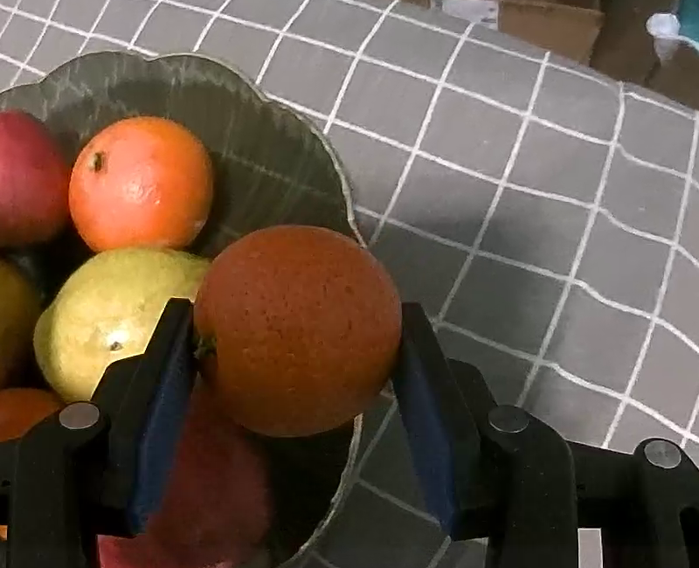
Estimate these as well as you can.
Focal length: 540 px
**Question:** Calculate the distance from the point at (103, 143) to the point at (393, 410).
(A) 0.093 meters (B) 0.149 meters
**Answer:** (B) 0.149 meters

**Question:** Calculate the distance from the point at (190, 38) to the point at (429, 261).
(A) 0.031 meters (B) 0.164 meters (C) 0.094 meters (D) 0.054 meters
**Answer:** (B) 0.164 meters

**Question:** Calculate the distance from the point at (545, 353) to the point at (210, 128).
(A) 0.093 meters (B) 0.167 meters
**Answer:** (B) 0.167 meters

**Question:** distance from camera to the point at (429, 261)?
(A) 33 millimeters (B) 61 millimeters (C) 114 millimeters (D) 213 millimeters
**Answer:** (D) 213 millimeters

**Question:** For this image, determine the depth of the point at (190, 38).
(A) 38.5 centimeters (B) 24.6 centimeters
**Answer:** (B) 24.6 centimeters

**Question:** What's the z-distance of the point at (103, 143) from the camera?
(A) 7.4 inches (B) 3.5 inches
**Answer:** (A) 7.4 inches

